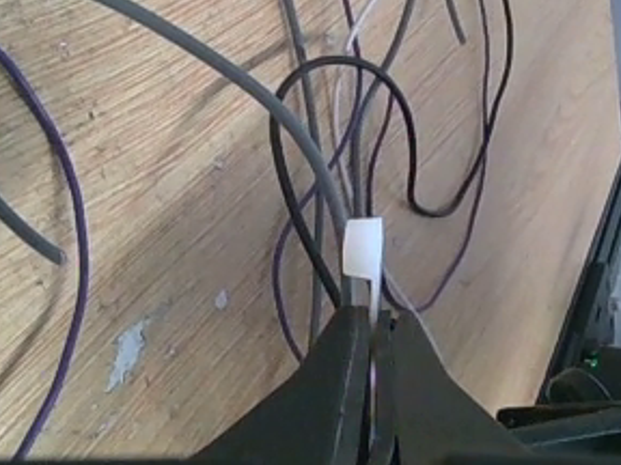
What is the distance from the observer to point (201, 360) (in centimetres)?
21.6

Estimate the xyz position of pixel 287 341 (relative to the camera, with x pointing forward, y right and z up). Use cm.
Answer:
(25.0, -0.6, -3.2)

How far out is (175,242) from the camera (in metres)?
0.207

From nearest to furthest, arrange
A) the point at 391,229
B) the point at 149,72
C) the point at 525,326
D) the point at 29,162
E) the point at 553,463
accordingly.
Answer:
the point at 553,463, the point at 29,162, the point at 149,72, the point at 391,229, the point at 525,326

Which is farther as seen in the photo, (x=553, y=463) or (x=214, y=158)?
(x=214, y=158)

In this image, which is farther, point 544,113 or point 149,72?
point 544,113

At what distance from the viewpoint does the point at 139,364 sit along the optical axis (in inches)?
7.76

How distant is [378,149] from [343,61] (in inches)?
1.57

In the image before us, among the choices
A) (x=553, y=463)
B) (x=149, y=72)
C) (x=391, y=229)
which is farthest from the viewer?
(x=391, y=229)

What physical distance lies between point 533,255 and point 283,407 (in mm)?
395

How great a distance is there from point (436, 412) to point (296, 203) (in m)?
0.158

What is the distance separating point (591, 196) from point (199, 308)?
44.5cm

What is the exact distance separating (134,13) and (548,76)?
1.142ft

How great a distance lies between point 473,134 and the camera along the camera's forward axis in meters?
0.381

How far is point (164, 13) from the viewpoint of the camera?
0.201m

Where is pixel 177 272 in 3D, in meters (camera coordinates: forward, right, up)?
(0.208, -0.032, -0.010)

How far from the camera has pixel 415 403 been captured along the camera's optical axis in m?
0.096

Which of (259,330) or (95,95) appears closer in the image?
(95,95)

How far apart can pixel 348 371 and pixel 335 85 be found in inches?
6.91

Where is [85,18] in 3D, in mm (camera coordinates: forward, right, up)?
(180, -47, 45)

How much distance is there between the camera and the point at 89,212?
18.3 cm

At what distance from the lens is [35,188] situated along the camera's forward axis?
17.0 centimetres

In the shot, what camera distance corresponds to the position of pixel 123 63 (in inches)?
7.51
